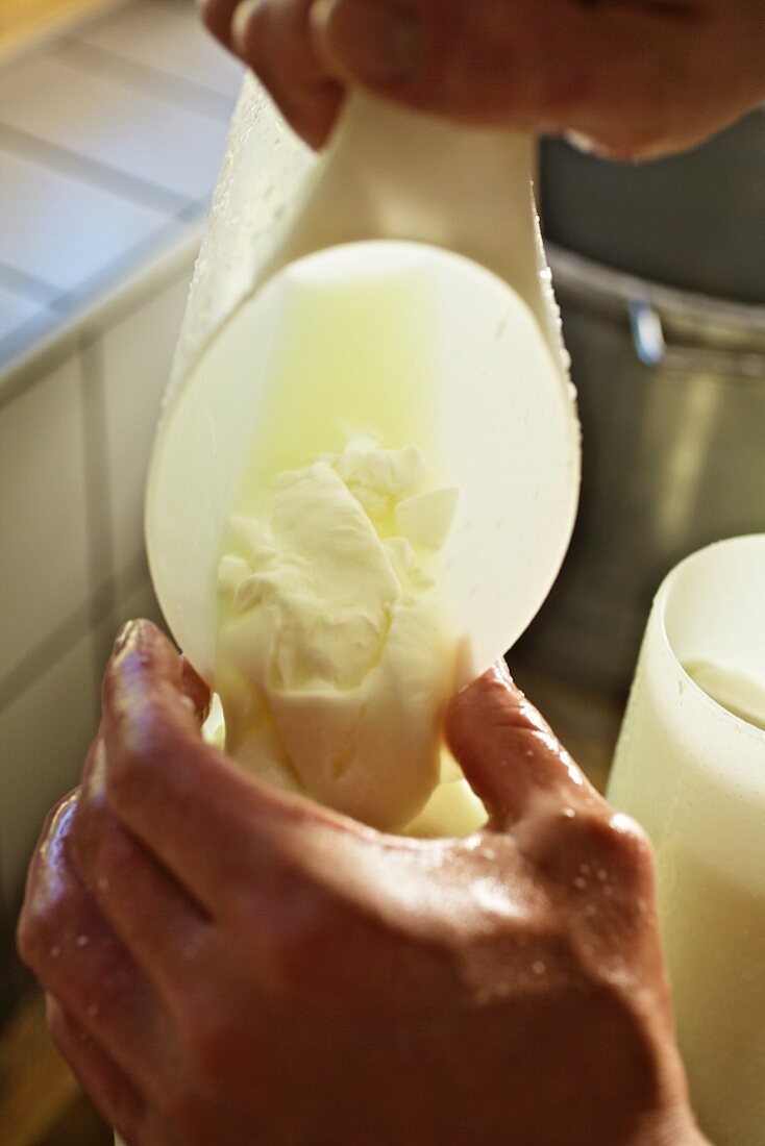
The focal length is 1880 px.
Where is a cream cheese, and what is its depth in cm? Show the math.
Position in the image: (340, 632)
Opposite edges: (336, 808), (350, 444)
Size in the image = sqrt((350 - 336)^2 + (808 - 444)^2) = 364 px
Real size: about 9.0 cm
Distance from the camera = focal length * real size / size in the image = 1880 * 9.0 / 364 = 46.5 cm
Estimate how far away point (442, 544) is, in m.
0.47
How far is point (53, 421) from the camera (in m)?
0.69
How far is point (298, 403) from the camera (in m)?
0.48
